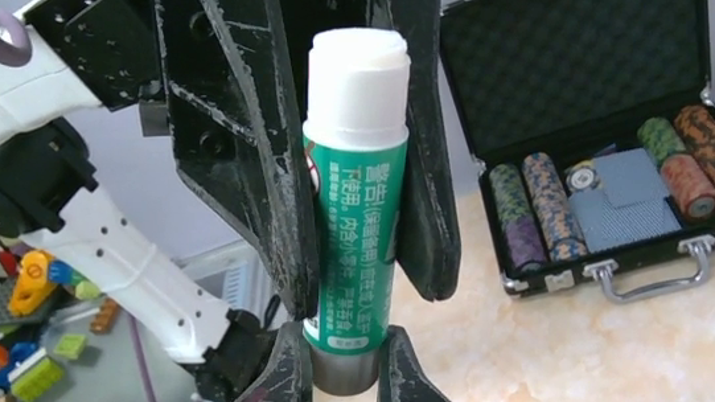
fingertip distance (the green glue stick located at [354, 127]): 6.8 cm
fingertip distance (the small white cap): 7.9 cm
